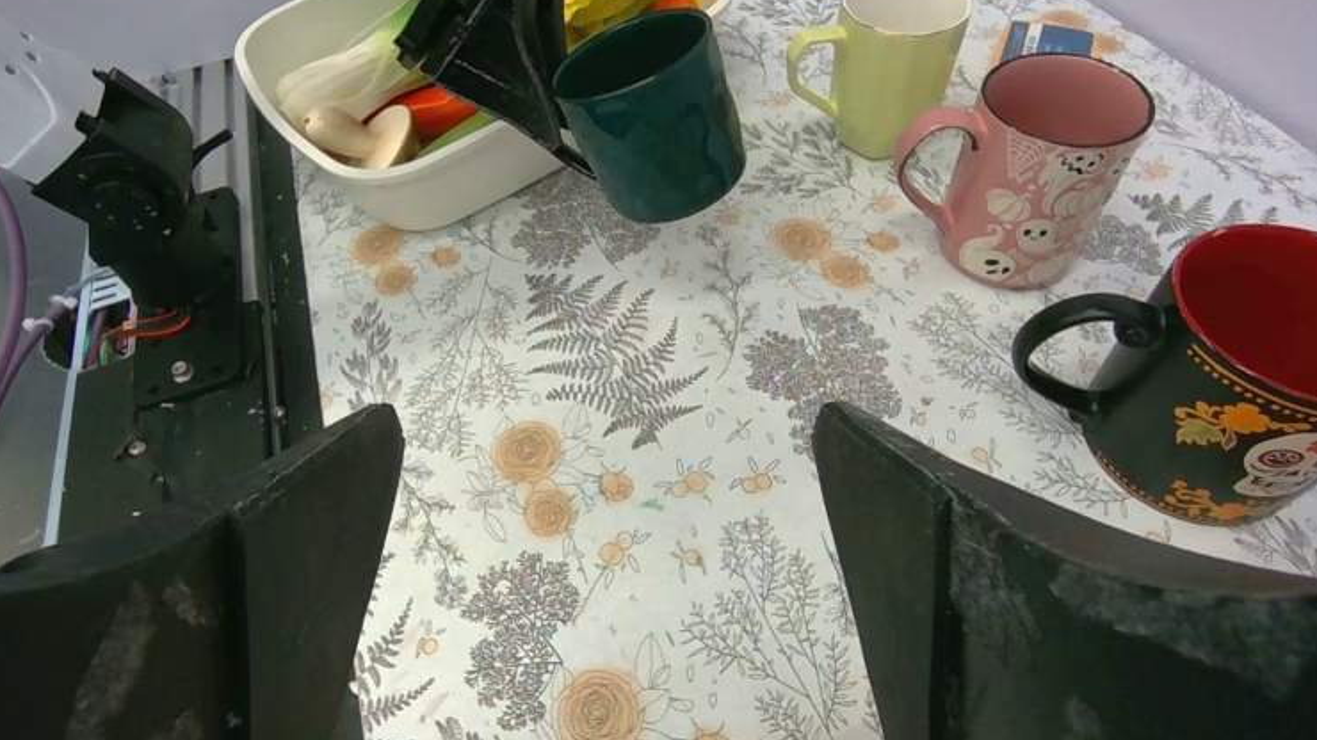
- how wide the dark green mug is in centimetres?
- ~8.2 cm
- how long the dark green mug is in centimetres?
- ~11.4 cm
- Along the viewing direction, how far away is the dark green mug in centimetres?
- ~36.8 cm
